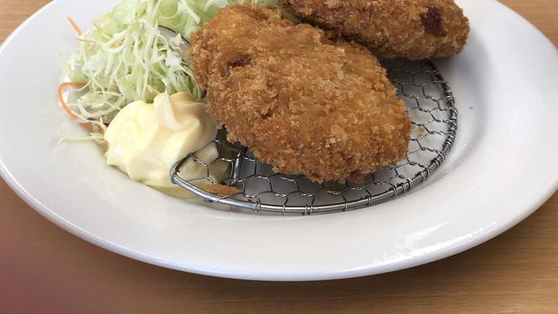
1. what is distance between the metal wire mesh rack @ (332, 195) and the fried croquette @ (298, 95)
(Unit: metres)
0.042 metres.
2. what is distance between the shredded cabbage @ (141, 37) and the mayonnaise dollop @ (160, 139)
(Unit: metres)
0.072 metres.
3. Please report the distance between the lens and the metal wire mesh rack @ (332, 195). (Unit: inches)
16.5 inches.
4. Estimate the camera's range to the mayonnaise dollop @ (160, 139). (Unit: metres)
0.421 metres.
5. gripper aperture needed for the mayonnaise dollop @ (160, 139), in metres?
0.045 metres.
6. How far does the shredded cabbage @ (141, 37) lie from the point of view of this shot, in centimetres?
47.6 centimetres.
